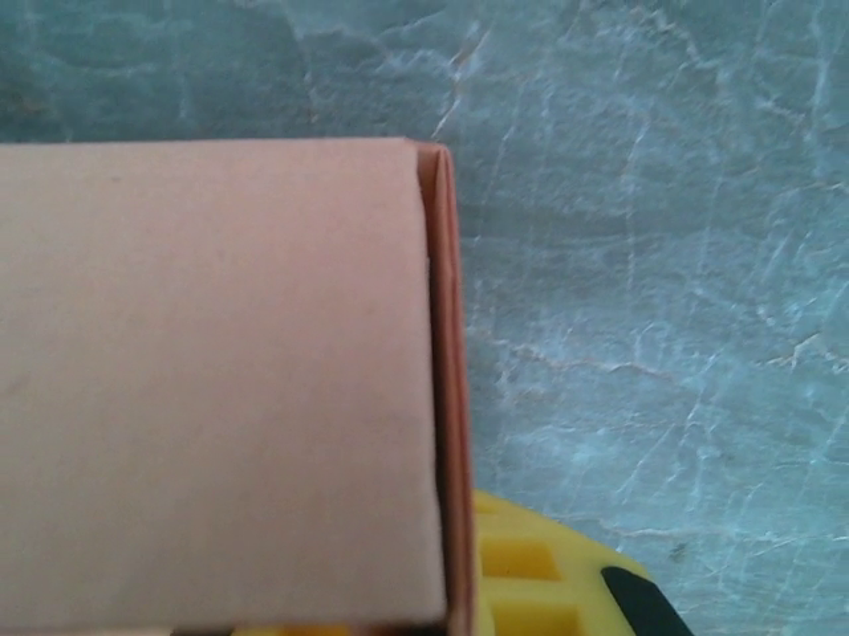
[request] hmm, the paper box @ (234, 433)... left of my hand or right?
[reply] Left.
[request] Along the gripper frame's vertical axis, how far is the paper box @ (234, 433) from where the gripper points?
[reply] 4.1 cm up.
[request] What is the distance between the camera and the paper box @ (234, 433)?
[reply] About 4.9 cm.
